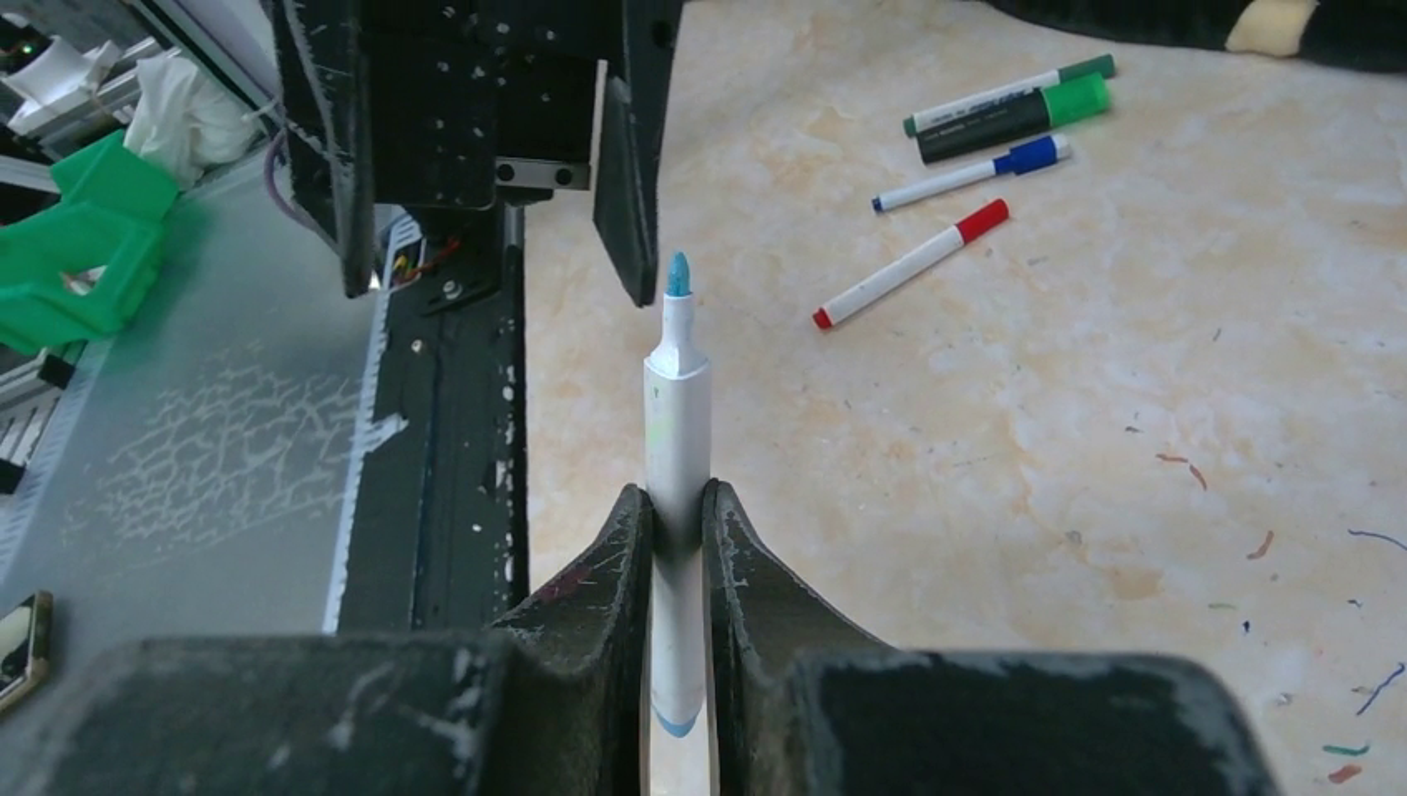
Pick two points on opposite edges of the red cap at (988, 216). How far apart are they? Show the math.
Real size ~ 2.9 cm
Edge pixels: (961, 234), (1006, 206)
Size in pixels = sqrt((1006 - 961)**2 + (234 - 206)**2) = 53 px
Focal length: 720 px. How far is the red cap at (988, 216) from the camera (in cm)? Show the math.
Distance from the camera = focal length * real size / size in pixels = 720 * 2.9 / 53 = 39.4 cm
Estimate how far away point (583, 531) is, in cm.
39.6
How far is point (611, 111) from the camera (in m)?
0.21
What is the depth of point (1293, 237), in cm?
33.4
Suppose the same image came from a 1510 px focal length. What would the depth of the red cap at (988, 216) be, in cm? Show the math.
Distance from the camera = focal length * real size / size in pixels = 1510 * 2.9 / 53 = 82.6 cm
